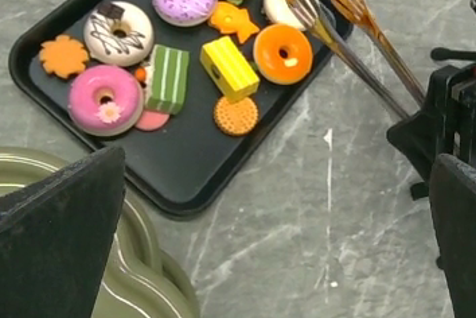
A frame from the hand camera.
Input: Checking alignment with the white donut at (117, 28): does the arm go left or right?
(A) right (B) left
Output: B
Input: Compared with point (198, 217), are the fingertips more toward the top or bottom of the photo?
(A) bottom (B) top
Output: B
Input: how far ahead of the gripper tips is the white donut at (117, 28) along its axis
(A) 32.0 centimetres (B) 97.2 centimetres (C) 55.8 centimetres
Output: A
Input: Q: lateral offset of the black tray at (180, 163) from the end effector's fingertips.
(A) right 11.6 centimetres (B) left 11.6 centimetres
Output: B
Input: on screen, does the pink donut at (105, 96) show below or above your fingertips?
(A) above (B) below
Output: A
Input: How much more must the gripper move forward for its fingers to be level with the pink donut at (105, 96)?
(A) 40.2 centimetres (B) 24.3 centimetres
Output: B
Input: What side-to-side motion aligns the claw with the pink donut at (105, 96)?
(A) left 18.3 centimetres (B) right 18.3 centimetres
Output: A
